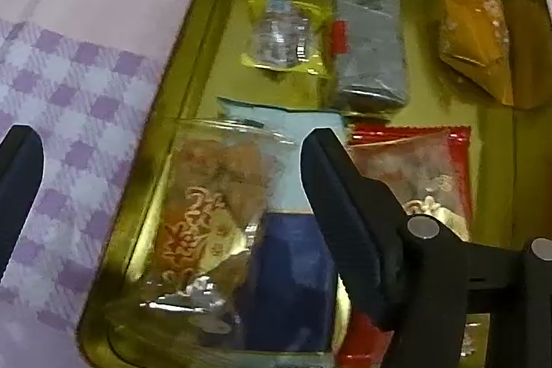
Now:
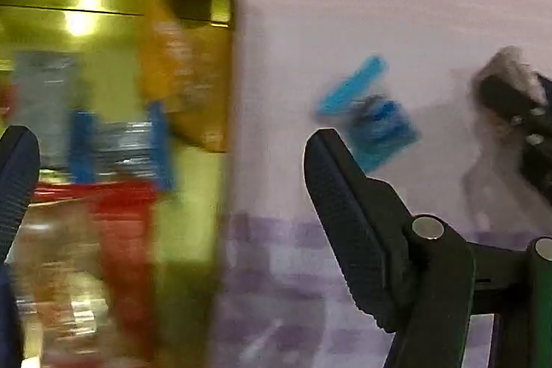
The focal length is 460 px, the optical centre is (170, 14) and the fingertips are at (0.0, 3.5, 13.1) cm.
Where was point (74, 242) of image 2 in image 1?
[435, 177]
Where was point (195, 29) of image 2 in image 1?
out of view
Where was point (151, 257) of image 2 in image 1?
[472, 200]
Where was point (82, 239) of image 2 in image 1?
[442, 175]
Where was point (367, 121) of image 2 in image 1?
out of view
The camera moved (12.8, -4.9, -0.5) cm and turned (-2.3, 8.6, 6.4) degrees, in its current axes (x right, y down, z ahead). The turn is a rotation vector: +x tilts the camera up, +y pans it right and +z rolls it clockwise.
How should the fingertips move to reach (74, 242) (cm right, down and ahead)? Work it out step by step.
Same point in image 1: (435, 177)
Lens distortion: too large to triangulate
Estimated depth ≈ 17.5 cm
Right of the camera ≈ -4.1 cm
Down from the camera ≈ 9.7 cm
Offset = (right, down, depth) − fingertips = (-4.1, 9.7, 17.5) − (0.0, 3.5, 13.1) = (-4.1, 6.2, 4.4) cm
Would the fingertips close on that exact spot? no
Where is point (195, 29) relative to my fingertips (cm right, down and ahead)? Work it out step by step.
Same point in image 1: out of view, so can't triangulate
Estimated depth ≈ 25.5 cm
Right of the camera = (x − centre x) × depth ÷ focal length = (195 − 170) × 25.5 ÷ 460 = 1.4 cm
Down from the camera = (y − centre y) × depth ÷ focal length = (29 − 14) × 25.5 ÷ 460 = 0.8 cm
Offset = (right, down, depth) − fingertips = (1.4, 0.8, 25.5) − (0.0, 3.5, 13.1) = (1.4, -2.7, 12.4) cm
Would the fingertips close on that exact spot? no
